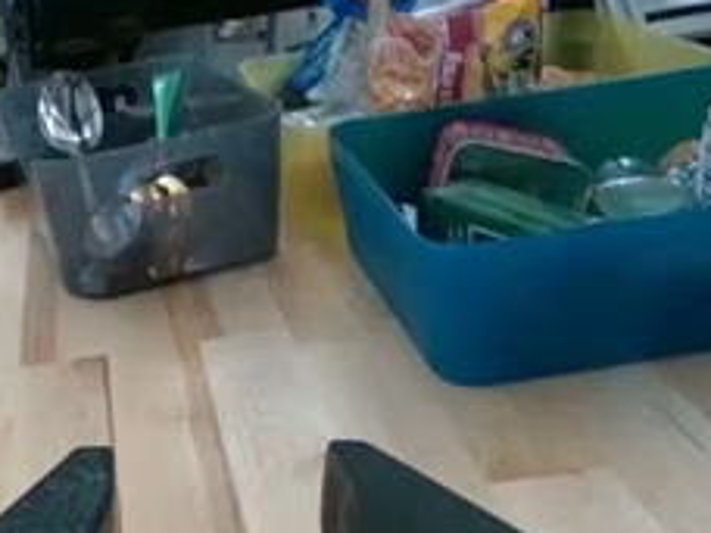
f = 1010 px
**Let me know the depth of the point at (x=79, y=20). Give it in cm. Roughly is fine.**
~67 cm

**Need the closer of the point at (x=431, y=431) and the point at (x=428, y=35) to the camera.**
the point at (x=431, y=431)

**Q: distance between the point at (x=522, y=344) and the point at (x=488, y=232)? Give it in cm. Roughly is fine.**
~6 cm

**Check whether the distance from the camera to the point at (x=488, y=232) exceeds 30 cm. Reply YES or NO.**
YES

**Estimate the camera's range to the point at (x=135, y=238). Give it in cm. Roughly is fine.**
~52 cm

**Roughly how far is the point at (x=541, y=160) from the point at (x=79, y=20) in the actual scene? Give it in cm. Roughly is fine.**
~33 cm

